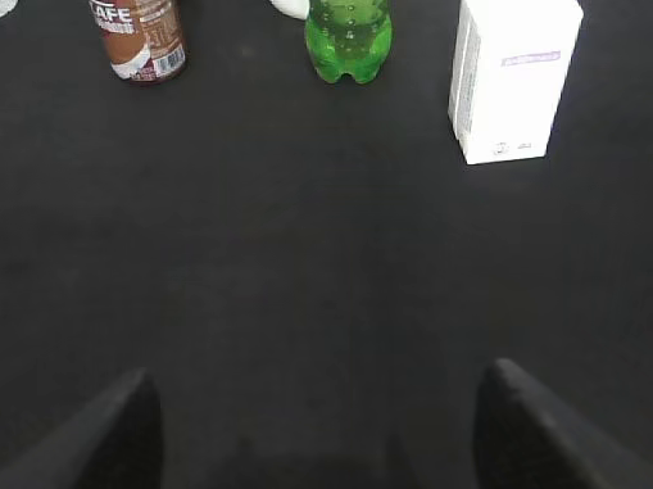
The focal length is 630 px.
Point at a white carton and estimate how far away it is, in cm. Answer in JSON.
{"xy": [516, 75], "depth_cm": 32.8}
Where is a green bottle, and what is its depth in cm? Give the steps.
Position in the image: (349, 36)
Edges: (305, 41), (391, 41)
Apparent span = 391 - 305 = 86 px
True span ≈ 5.6 cm
Depth = focal length * true span / apparent span = 630 * 5.6 / 86 = 41.0 cm
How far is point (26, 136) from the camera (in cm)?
41.8
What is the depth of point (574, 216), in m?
0.343
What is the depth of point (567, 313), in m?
0.310
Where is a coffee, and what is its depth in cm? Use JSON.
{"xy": [139, 36], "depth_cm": 41.1}
